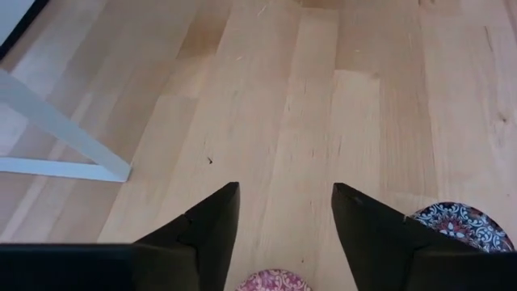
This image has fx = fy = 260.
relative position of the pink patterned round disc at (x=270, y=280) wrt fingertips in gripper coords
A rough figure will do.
0 inches to the left, then 3 inches down, then 1 inch forward
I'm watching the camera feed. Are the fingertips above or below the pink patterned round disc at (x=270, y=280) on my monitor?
above
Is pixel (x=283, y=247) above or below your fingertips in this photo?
below
